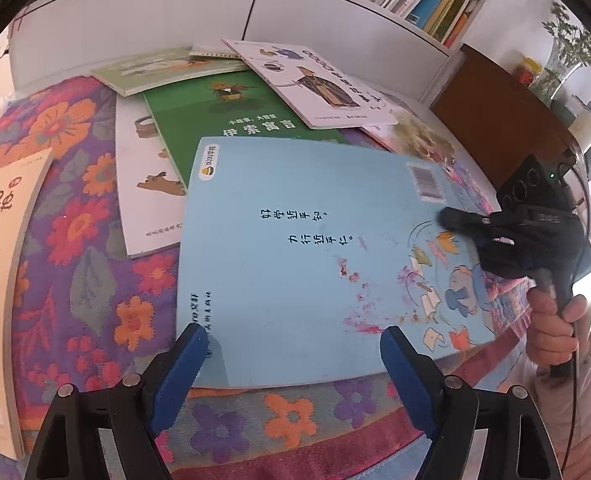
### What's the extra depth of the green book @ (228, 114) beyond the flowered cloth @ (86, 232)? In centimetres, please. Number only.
8.7

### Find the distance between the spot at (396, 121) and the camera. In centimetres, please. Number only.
31.7

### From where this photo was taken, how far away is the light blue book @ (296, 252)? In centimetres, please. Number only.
14.7

